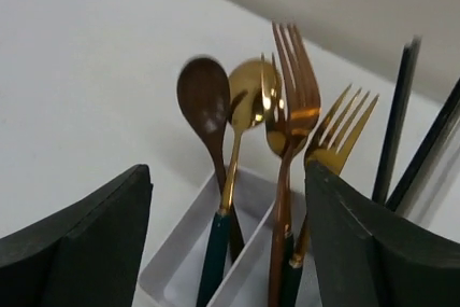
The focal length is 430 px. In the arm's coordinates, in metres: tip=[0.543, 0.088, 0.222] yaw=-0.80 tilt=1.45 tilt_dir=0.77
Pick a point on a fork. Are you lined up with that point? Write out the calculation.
Fork: at (301, 86)
Where the gripper would land, going straight down: (233, 277)
Gap right in the image ≈ 0.036 m
Gap up in the image ≈ 0.069 m
Image right, in the arm's axes = (cos(yaw), sin(yaw)) = (cos(-0.80), sin(-0.80)) = (0.697, -0.717)
Image up, in the arm's axes = (-sin(yaw), cos(yaw)) = (0.717, 0.697)
Move = gap right × image right + gap up × image up = 0.036 × (0.697, -0.717) + 0.069 × (0.717, 0.697) = (0.075, 0.022) m
Target = tip + move = (0.543, 0.088) + (0.075, 0.022) = (0.618, 0.110) m
Distance to move = √(0.075² + 0.022²) = 0.078 m
Lined up (within 0.02 m)? 0.078 ≥ 0.02, so no
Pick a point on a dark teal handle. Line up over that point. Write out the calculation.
Dark teal handle: at (217, 243)
Where the gripper would land, going straight down: (233, 277)
Gap right in the image ≈ -0.010 m
Gap up in the image ≈ 0.015 m
Image right, in the arm's axes = (cos(yaw), sin(yaw)) = (cos(-0.80), sin(-0.80)) = (0.697, -0.717)
Image up, in the arm's axes = (-sin(yaw), cos(yaw)) = (0.717, 0.697)
Move = gap right × image right + gap up × image up = -0.010 × (0.697, -0.717) + 0.015 × (0.717, 0.697) = (0.004, 0.018) m
Target = tip + move = (0.543, 0.088) + (0.004, 0.018) = (0.547, 0.106) m
Distance to move = √(0.004² + 0.018²) = 0.018 m
Lined up before moving (within 0.02 m)? 0.018 < 0.02, so yes
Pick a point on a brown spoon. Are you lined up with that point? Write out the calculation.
Brown spoon: at (203, 93)
Where the gripper would land, going straight down: (233, 277)
Gap right in the image ≈ -0.017 m
Gap up in the image ≈ 0.084 m
Image right, in the arm's axes = (cos(yaw), sin(yaw)) = (cos(-0.80), sin(-0.80)) = (0.697, -0.717)
Image up, in the arm's axes = (-sin(yaw), cos(yaw)) = (0.717, 0.697)
Move = gap right × image right + gap up × image up = -0.017 × (0.697, -0.717) + 0.084 × (0.717, 0.697) = (0.048, 0.071) m
Target = tip + move = (0.543, 0.088) + (0.048, 0.071) = (0.591, 0.159) m
Distance to move = √(0.048² + 0.071²) = 0.086 m
Lined up (within 0.02 m)? 0.086 ≥ 0.02, so no
